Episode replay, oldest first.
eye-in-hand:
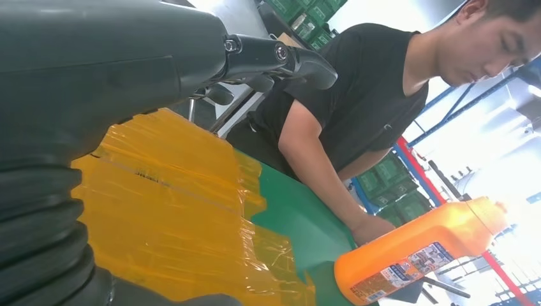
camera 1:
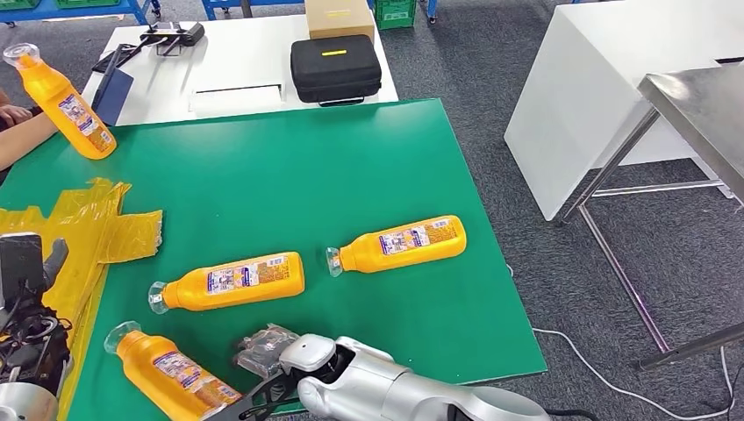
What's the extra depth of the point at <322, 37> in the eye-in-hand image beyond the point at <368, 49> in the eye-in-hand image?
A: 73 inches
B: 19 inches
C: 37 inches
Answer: A
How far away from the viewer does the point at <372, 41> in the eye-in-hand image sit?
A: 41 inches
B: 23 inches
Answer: B
